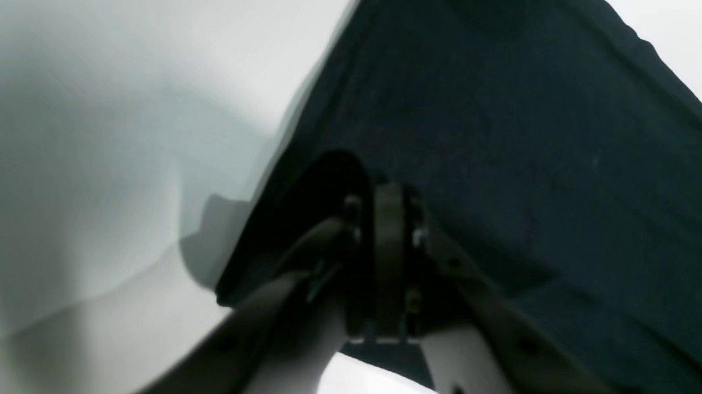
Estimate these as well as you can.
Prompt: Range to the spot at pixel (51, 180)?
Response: 0.149 m

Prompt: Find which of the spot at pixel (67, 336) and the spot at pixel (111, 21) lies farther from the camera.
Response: the spot at pixel (111, 21)

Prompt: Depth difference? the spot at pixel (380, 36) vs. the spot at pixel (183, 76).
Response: 0.050 m

